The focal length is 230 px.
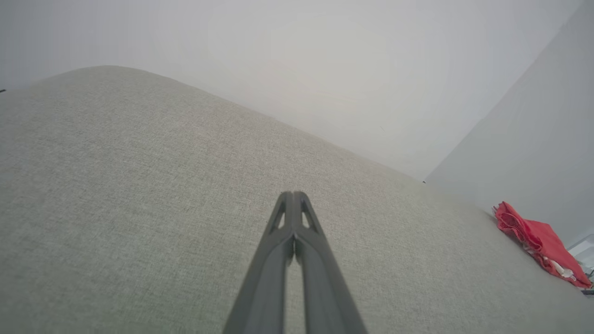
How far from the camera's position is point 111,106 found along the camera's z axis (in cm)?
25.8

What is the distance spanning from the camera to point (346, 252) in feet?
0.691

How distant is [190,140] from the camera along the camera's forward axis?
255 millimetres

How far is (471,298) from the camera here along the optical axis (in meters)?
0.220

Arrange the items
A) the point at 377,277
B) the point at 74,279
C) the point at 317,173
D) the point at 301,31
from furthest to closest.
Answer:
1. the point at 301,31
2. the point at 317,173
3. the point at 377,277
4. the point at 74,279

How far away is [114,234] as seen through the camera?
6.19 inches

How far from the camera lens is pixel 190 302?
0.145 m

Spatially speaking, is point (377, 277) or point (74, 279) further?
point (377, 277)

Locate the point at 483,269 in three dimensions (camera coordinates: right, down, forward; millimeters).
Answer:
(223, 131, 261)

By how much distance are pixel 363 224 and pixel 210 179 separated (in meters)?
0.166

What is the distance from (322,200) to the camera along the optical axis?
255 mm

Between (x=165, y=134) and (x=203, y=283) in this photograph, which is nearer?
(x=203, y=283)

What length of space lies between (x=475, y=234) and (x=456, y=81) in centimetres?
38.0

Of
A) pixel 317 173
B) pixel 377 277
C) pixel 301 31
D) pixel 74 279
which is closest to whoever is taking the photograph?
pixel 74 279

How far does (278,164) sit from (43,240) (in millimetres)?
203

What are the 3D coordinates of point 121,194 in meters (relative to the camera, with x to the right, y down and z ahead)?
(-0.140, 0.028, 0.180)

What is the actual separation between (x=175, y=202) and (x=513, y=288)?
0.382 m

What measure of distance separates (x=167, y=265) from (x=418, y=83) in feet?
1.965

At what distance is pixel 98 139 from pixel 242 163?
140 millimetres

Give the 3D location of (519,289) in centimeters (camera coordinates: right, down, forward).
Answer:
(27.0, 15.6, 25.7)

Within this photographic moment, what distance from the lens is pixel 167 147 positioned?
0.770ft

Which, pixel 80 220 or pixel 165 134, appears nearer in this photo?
pixel 80 220

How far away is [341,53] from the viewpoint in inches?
19.51
